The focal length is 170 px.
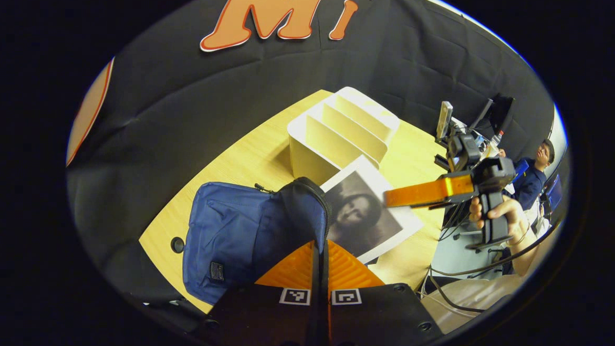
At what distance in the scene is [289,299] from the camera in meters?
0.06

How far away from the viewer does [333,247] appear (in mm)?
126

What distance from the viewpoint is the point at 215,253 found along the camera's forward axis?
25.2 cm

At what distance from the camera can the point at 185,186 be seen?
1.449ft

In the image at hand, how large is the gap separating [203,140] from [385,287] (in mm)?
523

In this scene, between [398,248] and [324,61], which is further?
[324,61]

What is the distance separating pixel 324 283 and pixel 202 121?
46.8 centimetres

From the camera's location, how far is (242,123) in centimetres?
53.2

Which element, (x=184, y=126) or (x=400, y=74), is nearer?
(x=184, y=126)

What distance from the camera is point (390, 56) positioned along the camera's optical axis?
2.586ft

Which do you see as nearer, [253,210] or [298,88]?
[253,210]

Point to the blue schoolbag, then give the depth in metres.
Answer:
[233,236], 0.288 metres

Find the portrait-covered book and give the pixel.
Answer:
(367, 215)

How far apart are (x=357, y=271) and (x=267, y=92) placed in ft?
1.99

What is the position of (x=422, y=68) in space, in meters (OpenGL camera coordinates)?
(0.777, 0.831, -0.731)

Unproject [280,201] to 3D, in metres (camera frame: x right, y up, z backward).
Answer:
(-0.056, -0.066, -0.339)

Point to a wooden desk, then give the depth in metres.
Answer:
[254,157], 0.536 metres

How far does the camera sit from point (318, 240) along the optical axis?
0.13 metres

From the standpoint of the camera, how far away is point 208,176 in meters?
0.48

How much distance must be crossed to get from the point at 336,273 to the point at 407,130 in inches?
32.24
